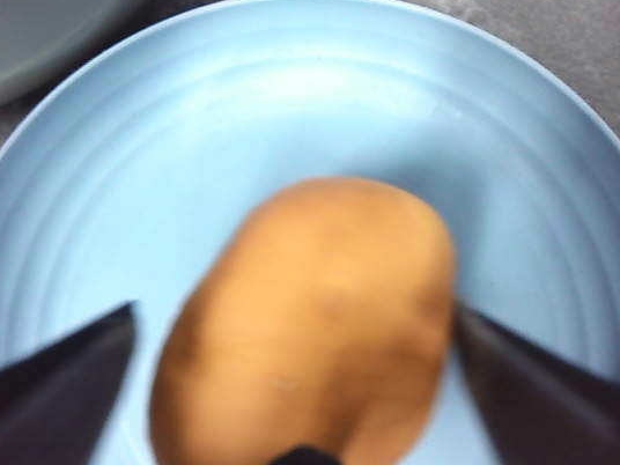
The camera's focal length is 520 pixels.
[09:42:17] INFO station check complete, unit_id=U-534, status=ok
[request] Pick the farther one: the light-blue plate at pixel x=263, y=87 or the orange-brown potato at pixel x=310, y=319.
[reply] The light-blue plate is the more distant one.
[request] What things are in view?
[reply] A potato-like orange-brown object on a light-blue plate, dark gripper fingers, part of a grey object and a grey surface.
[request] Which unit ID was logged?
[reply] The unit ID is U-534.
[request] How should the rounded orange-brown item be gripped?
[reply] Firmly but gently, around its sides.
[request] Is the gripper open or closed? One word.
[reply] Open
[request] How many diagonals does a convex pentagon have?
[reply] A convex pentagon has five diagonals.
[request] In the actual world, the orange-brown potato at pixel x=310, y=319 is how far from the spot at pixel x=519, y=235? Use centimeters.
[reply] They're about 8.4 centimetres apart.
